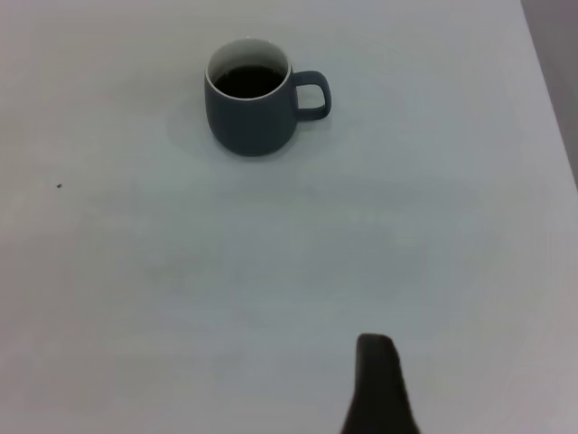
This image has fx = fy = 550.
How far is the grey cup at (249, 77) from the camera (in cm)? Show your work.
Physical size ~ 11.3 cm
Edges: (226, 44), (290, 137)
Size in the image = sqrt((290 - 226)**2 + (137 - 44)**2) = 113 px
Depth = focal length * physical size / size in the image = 550 * 11.3 / 113 = 55.0 cm
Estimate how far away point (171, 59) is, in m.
0.653
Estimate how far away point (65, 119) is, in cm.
60.7
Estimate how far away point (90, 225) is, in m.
0.542
